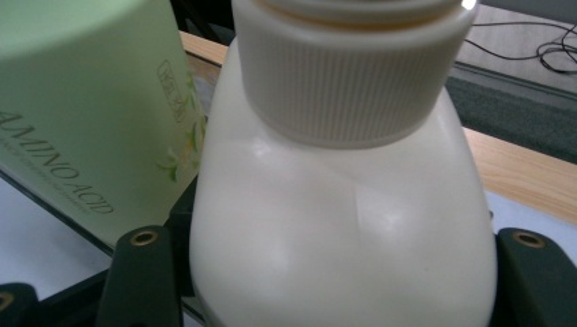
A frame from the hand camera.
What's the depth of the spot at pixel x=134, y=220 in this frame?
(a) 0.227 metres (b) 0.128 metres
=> (b)
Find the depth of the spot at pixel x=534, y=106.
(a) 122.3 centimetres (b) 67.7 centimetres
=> (a)
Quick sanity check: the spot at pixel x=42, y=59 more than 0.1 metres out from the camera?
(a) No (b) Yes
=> (a)
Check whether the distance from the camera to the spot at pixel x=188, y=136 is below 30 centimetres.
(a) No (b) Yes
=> (b)
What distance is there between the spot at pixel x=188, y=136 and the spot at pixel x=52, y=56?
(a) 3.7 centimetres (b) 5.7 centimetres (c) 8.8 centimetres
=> (b)
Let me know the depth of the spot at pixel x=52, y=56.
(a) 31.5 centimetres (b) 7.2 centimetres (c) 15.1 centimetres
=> (b)
